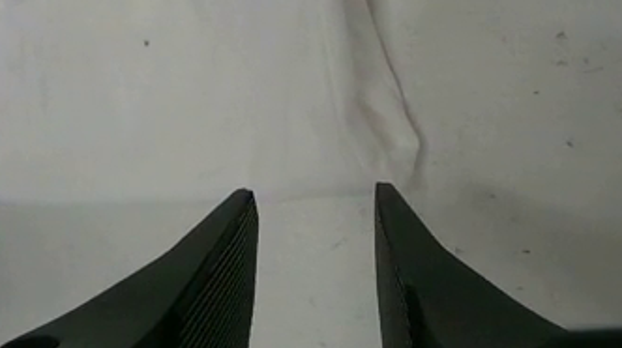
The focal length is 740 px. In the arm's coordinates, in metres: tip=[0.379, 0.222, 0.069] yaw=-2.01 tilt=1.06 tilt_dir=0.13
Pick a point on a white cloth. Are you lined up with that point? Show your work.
White cloth: at (137, 17)
Going straight down, the gripper lands at: (447, 178)
Error right in the image: about -0.133 m
Error up in the image: about 0.047 m
Image right, in the arm's axes = (cos(yaw), sin(yaw)) = (cos(-2.01), sin(-2.01)) = (-0.425, -0.905)
Image up, in the arm's axes = (-sin(yaw), cos(yaw)) = (0.905, -0.425)
Move = error right * image right + error up * image up = -0.133 * (-0.425, -0.905) + 0.047 * (0.905, -0.425) = (0.099, 0.100) m
New position = tip + move = (0.379, 0.222) + (0.099, 0.100) = (0.478, 0.322) m
Distance to move = sqrt(0.099^2 + 0.100^2) = 0.141 m
Lined up (within 0.02 m)? 0.141 >= 0.02, so no
